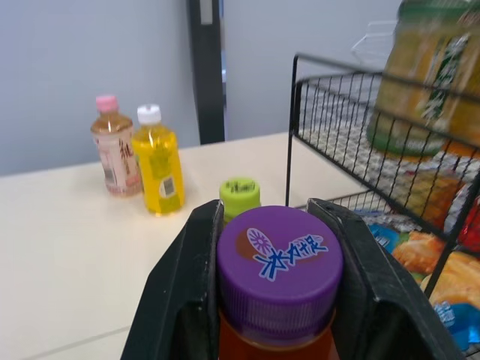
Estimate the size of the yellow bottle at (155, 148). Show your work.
Real size ≈ 15.2 cm
Edges: (146, 105), (169, 212)
Size in the image = √((169 − 146)² + (212 − 105)²) = 109 px
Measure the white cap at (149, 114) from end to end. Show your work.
Real size ≈ 2.8 cm
Edges: (137, 114), (160, 114)
Size in the image = 160 − 137 = 23 px
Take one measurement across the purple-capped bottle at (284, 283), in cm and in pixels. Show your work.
Real size ≈ 2.6 cm
Edges: (220, 283), (338, 283)
Size in the image = 338 − 220 = 118 px
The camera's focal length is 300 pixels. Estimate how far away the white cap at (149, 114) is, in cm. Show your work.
Distance = focal length × real size / size in the image = 300 × 2.8 / 23 = 36.5 cm
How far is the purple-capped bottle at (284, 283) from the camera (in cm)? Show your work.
Distance = focal length × real size / size in the image = 300 × 2.6 / 118 = 6.6 cm
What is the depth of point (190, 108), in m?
0.757
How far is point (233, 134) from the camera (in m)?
0.832
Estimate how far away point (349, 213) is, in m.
0.079
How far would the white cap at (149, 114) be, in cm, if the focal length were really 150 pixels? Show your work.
Distance = focal length × real size / size in the image = 150 × 2.8 / 23 = 18.3 cm
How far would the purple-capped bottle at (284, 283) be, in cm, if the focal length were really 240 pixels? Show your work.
Distance = focal length × real size / size in the image = 240 × 2.6 / 118 = 5.3 cm
